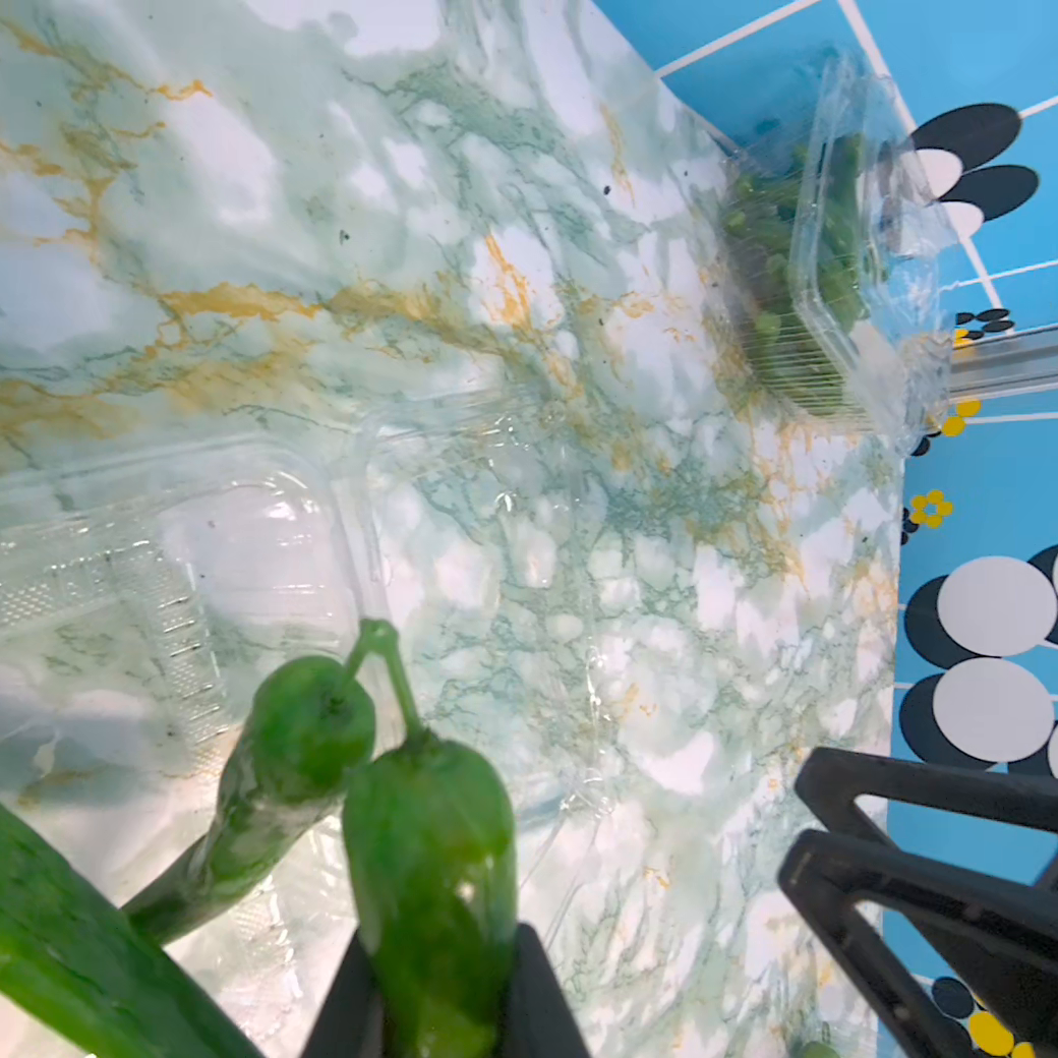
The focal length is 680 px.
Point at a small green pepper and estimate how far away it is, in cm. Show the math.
Pixel: (429, 811)
Edges: (358, 914), (515, 904)
Span in pixels = √((515 - 358)² + (914 - 904)²) = 157 px
Physical span ≈ 1.8 cm
Depth = focal length × physical span / span in pixels = 680 × 1.8 / 157 = 7.8 cm
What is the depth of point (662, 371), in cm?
33.2
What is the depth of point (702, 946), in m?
0.362
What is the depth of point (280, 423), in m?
0.197
